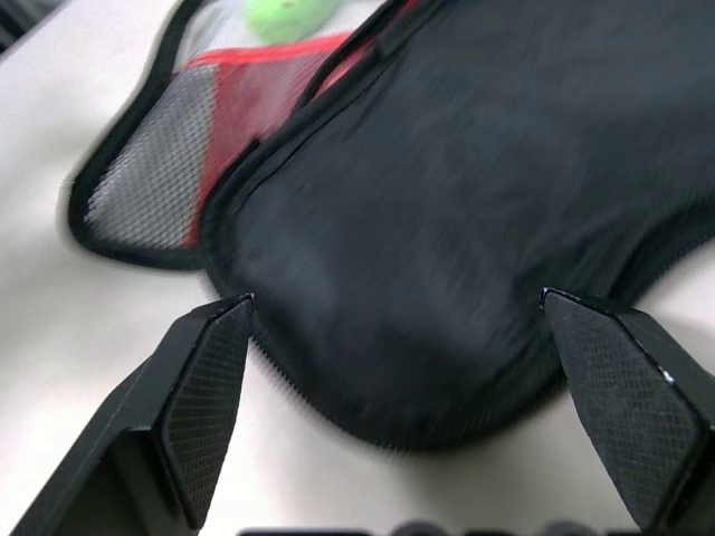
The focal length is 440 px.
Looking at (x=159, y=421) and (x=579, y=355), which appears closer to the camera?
(x=159, y=421)

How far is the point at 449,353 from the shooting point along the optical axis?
111 millimetres

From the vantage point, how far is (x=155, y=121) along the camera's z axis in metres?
0.232

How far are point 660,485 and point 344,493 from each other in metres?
0.068

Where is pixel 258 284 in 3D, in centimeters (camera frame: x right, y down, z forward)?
(-3.0, 0.5, 14.4)

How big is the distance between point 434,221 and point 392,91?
0.071 meters

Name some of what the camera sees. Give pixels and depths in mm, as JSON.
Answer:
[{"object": "case", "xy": [469, 211], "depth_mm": 129}]

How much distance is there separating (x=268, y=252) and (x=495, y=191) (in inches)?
2.96

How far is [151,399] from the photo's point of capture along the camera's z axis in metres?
0.063

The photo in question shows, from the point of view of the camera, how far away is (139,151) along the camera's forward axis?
0.727ft

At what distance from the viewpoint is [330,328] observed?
125mm

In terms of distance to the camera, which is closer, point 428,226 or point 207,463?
point 207,463

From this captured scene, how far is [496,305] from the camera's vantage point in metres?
0.112

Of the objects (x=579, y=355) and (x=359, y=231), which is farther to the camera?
(x=359, y=231)

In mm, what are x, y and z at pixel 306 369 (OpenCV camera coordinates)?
(-12, 28, 121)

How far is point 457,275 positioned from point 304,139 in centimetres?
9.0

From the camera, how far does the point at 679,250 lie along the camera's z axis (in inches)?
4.19

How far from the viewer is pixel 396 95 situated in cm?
17.2
